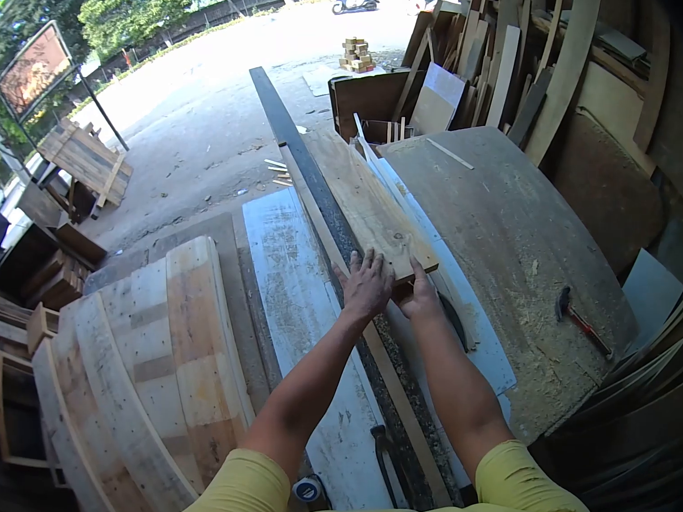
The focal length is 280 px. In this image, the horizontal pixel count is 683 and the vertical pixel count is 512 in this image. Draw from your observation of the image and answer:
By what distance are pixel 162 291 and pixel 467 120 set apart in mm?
1883

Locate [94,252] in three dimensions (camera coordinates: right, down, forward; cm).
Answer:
(-225.6, -5.1, 181.2)

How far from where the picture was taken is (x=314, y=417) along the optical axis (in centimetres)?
34.5

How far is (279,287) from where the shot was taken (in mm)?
676

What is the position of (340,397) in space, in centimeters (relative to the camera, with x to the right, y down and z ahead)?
(0.0, 29.6, 53.5)

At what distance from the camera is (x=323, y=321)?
2.057 ft

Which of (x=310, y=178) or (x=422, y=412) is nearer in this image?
(x=422, y=412)

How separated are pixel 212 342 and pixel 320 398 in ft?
0.944

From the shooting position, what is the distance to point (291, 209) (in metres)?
0.810

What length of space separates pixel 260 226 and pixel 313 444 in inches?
23.28

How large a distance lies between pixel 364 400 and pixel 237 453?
342 millimetres

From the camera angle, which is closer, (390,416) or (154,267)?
(390,416)

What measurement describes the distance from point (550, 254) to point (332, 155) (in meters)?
0.775

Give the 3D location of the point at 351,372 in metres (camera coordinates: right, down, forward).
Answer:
(0.023, 0.248, 0.561)

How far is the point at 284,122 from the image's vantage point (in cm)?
104.6

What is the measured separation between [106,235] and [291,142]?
2.284m

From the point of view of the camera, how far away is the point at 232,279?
684mm

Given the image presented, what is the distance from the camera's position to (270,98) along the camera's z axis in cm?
119.8

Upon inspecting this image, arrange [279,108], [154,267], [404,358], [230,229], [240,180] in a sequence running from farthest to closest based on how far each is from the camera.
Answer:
1. [240,180]
2. [279,108]
3. [230,229]
4. [154,267]
5. [404,358]

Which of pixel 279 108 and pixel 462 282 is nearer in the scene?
pixel 462 282

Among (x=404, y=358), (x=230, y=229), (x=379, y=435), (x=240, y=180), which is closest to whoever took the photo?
(x=379, y=435)

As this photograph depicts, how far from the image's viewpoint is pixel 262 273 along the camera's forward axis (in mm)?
698

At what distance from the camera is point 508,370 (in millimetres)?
520
